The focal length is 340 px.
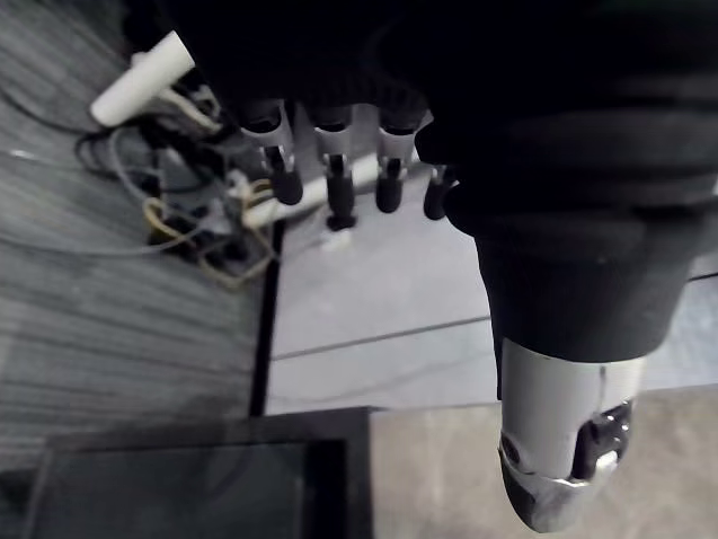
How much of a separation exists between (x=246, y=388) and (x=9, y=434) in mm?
433

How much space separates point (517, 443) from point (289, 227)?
1000 mm

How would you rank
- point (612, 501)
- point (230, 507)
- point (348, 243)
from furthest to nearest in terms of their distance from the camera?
point (348, 243)
point (230, 507)
point (612, 501)

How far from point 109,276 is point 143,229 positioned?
5.20 inches

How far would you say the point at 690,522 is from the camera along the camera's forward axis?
3.84 inches

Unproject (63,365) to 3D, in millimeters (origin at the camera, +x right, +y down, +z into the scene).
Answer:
(-487, 159, 565)

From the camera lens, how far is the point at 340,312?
2.680 feet

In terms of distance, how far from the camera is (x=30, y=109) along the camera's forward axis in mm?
628

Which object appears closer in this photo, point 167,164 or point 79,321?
point 79,321

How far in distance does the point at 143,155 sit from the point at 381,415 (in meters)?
0.863

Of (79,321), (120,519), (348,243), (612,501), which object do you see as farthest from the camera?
(348,243)

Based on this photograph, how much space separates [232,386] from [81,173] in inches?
21.38

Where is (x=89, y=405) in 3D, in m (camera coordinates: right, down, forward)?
(-0.457, 0.231, 0.579)

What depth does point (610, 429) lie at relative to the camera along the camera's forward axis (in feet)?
0.204

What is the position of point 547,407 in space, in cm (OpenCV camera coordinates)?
(3.7, 2.7, 6.4)

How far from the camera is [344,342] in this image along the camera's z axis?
780 millimetres

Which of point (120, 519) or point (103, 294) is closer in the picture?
point (120, 519)

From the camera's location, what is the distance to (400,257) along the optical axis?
79.1 cm

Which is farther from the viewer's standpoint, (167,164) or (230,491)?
(167,164)

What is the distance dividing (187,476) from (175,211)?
67.3cm

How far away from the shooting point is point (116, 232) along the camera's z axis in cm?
69.8

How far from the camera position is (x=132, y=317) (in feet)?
2.219

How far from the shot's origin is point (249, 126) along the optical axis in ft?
0.395
